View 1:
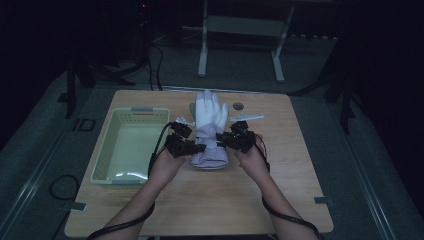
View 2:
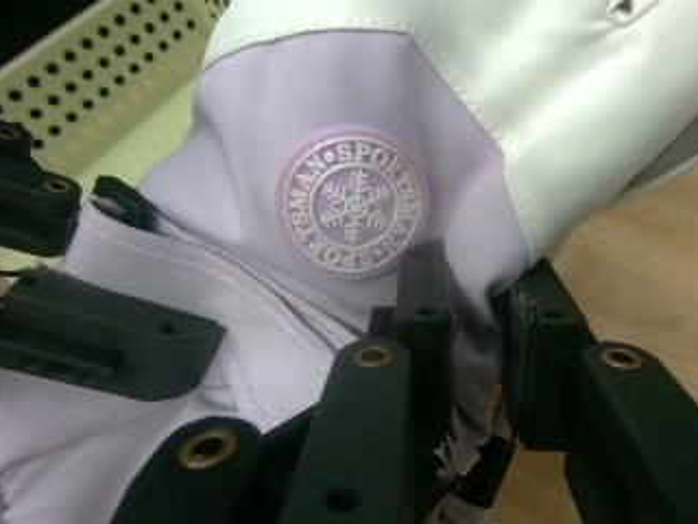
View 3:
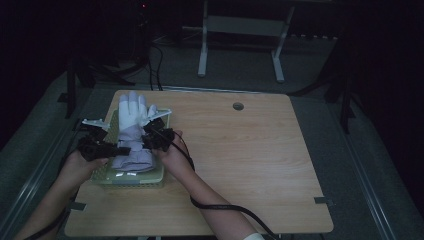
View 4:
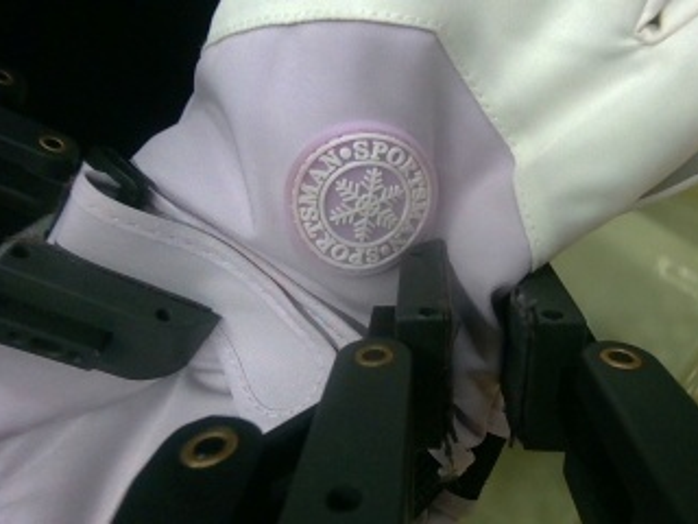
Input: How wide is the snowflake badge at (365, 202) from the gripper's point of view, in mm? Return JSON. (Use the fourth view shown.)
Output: {"estimate_mm": 27}
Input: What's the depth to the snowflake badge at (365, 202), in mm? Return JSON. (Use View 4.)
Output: {"estimate_mm": 89}
